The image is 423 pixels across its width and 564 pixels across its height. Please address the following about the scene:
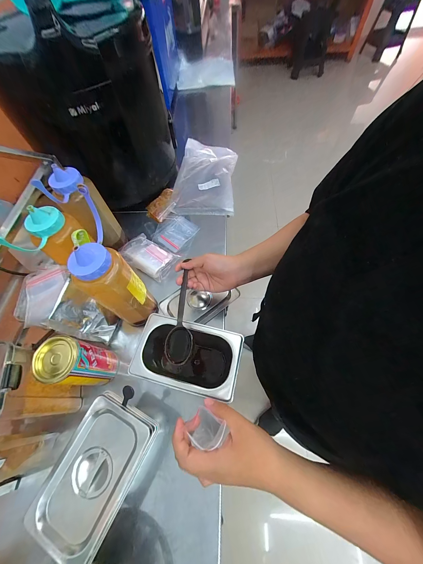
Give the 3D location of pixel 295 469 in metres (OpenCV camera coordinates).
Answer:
(0.090, 0.200, 0.233)

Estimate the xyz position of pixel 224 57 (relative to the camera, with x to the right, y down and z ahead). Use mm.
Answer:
(63, -1074, 1047)

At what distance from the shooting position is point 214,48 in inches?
52.19

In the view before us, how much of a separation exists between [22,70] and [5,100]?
0.416 ft

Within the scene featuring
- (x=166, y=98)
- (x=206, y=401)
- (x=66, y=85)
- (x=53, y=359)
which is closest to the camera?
(x=206, y=401)

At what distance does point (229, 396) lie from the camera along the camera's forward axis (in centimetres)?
34.3

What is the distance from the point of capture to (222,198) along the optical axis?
643mm

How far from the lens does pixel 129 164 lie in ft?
2.082

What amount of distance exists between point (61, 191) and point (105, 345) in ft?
1.044

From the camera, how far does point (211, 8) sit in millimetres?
1230

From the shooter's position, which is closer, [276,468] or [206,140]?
[276,468]

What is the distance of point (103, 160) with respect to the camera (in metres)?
0.596

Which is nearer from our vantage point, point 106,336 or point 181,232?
point 106,336

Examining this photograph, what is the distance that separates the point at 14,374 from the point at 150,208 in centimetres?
49.9

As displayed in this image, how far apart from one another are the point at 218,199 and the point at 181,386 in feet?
1.658

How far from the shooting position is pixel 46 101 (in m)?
0.438

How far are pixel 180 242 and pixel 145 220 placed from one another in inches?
6.01

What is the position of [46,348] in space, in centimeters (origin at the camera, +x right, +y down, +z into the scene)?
(-25.7, 10.4, 34.0)

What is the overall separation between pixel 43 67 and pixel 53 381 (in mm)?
531

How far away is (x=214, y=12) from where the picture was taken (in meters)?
1.263

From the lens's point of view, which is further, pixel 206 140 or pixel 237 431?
pixel 206 140

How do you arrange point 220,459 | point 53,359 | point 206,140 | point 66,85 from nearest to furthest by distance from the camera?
point 220,459 < point 53,359 < point 66,85 < point 206,140

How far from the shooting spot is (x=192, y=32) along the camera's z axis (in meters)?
0.993
